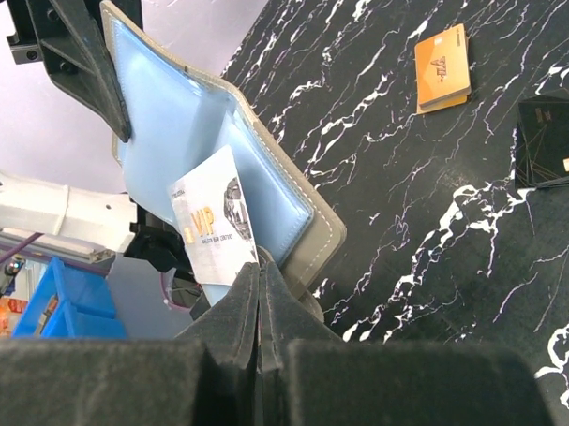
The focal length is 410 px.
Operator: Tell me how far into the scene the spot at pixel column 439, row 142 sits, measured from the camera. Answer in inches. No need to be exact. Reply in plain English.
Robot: Maybe 17 inches.
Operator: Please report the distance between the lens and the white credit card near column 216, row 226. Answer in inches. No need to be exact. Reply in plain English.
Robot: The camera is 7 inches from the white credit card near column 216, row 226.
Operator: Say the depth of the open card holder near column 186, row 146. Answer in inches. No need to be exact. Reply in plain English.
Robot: Close to 7 inches.
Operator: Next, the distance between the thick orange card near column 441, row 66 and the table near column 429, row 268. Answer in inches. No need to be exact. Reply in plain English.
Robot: I get 9 inches.
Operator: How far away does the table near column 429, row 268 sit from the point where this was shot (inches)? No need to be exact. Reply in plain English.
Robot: Approximately 16 inches.
